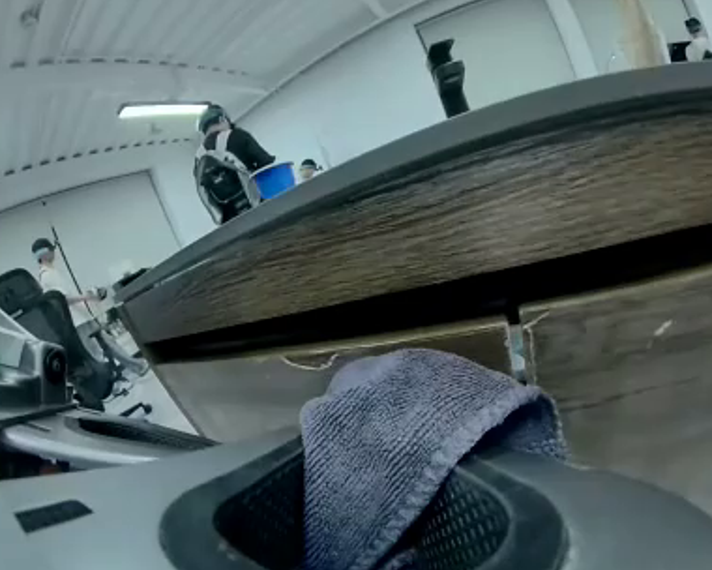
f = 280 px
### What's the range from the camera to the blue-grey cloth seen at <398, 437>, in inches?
Around 2.2 inches.

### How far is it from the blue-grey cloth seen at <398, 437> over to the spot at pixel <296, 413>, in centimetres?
approx 18.6 centimetres

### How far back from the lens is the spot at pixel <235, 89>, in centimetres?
It's 302.1 centimetres away.

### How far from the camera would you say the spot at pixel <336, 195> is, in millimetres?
It's about 129 millimetres away.

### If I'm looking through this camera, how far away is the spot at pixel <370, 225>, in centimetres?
The camera is 13.0 centimetres from the spot at pixel <370, 225>.

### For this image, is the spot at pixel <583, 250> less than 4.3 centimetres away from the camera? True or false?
False

